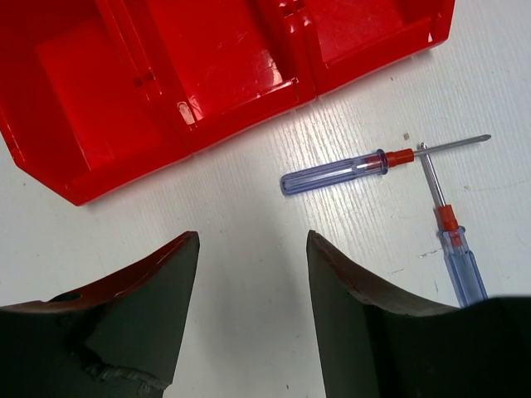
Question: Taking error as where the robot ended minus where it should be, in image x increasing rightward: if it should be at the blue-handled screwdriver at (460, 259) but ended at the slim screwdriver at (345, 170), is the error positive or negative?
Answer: negative

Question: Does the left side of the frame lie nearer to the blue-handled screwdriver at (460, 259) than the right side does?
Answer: no

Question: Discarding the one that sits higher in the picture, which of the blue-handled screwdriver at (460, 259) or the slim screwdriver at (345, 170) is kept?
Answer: the blue-handled screwdriver

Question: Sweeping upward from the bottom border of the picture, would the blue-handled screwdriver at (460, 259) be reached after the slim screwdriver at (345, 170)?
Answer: no

